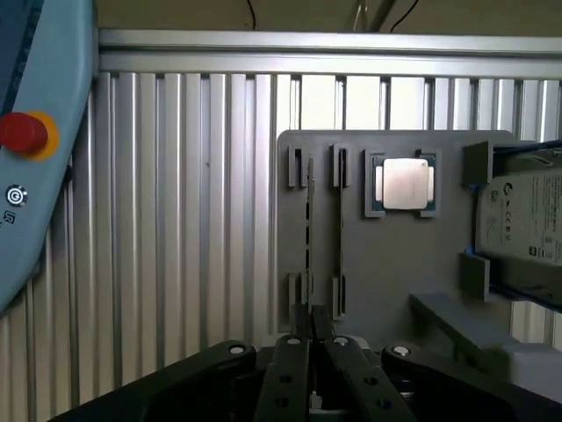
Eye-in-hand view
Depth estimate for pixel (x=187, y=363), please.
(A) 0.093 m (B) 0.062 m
(A)
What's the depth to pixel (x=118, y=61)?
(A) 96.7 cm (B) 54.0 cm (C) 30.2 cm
(C)
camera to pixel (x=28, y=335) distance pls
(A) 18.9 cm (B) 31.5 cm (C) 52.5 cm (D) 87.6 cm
(B)
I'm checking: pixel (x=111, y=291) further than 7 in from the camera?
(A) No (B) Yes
(B)
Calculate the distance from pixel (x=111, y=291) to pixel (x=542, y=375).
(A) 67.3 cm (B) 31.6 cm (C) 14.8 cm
(B)
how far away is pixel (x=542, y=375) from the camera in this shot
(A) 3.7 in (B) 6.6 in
(B)
